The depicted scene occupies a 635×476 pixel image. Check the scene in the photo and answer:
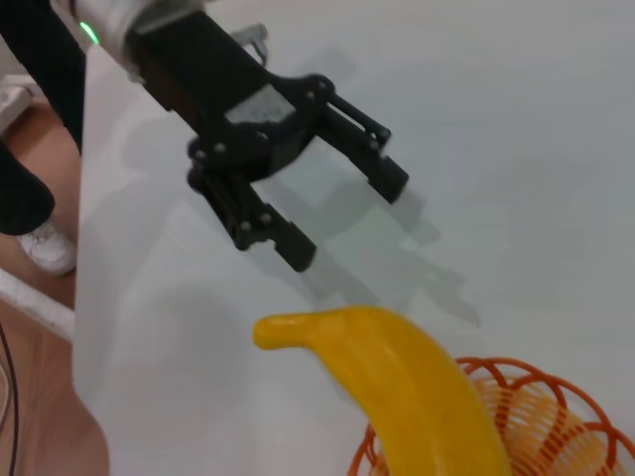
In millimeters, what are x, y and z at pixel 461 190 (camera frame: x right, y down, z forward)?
(94, -33, 412)

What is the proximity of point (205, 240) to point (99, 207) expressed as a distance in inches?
4.09

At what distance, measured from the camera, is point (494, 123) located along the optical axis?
446 mm

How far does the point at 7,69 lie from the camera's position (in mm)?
2053

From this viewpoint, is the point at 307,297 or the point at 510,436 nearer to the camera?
the point at 510,436

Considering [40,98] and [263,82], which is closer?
[263,82]

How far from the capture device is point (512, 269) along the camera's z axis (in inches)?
14.40

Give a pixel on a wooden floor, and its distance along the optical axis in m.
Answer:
(30, 398), 1.315 m

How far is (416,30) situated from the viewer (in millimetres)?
538

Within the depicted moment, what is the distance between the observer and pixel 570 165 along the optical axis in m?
0.41

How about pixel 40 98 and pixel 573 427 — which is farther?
pixel 40 98

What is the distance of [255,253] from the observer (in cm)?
41.4

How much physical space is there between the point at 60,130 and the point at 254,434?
1799mm

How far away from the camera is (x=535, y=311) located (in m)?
0.35

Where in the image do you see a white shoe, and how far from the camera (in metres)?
[45,249], 1.488 metres

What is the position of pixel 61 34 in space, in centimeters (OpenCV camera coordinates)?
(-57.5, -44.9, 132.6)

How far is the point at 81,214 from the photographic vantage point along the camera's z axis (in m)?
0.47

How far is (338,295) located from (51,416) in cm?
112.2

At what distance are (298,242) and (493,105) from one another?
9.74 inches
